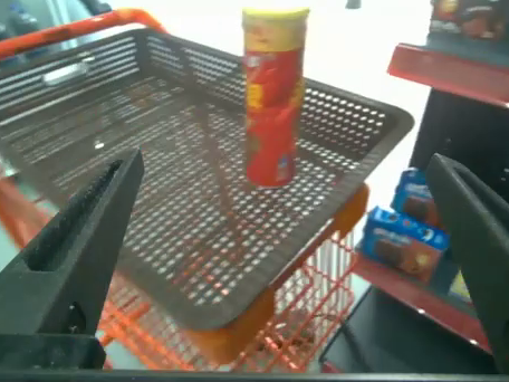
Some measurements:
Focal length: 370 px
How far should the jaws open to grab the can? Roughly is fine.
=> 2 inches.
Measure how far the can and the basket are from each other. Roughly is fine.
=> 16 inches.
